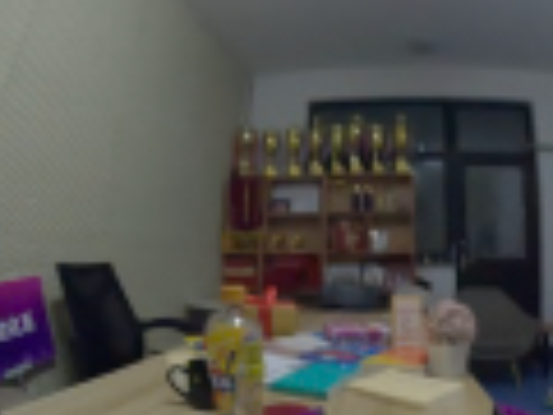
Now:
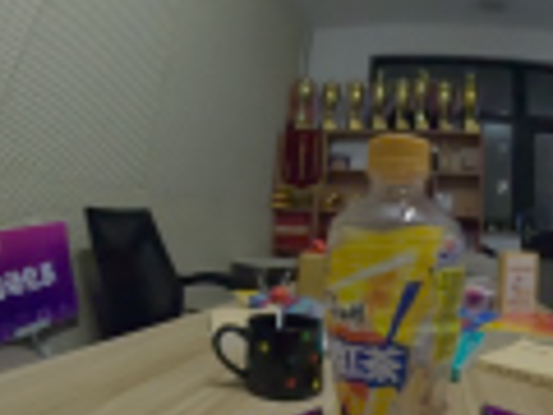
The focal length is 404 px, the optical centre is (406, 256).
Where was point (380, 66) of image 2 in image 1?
[316, 112]
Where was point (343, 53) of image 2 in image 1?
[282, 99]
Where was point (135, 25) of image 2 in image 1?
[91, 89]
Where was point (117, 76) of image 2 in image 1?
[76, 139]
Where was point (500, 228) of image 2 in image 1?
[434, 260]
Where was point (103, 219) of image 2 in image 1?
[73, 272]
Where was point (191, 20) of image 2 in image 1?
[139, 80]
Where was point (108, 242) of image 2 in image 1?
[78, 292]
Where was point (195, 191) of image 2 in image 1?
[149, 241]
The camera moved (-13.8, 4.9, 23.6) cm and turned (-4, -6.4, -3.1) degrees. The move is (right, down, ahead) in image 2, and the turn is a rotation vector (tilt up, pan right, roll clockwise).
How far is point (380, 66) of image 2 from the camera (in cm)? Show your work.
Same point in image 1: (316, 112)
Lens distortion: too large to triangulate
Depth ≈ 369.1 cm
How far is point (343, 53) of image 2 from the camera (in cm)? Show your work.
Same point in image 1: (282, 99)
Lens distortion: too large to triangulate
Depth ≈ 370.0 cm
